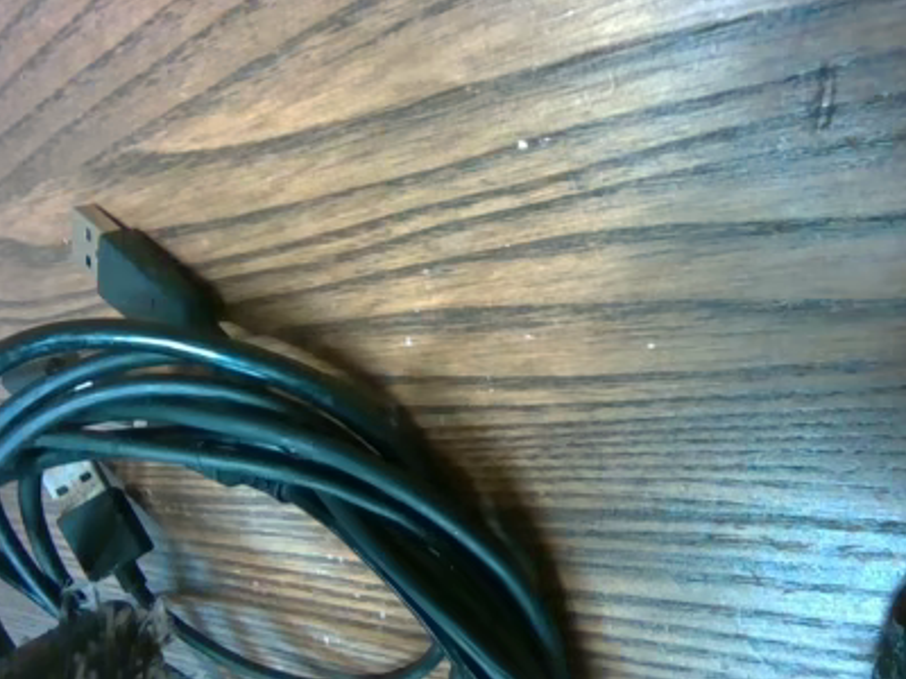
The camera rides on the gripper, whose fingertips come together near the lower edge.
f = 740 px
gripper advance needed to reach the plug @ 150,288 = 0.057 meters
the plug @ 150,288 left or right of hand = left
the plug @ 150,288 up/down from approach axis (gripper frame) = up 0.030 meters
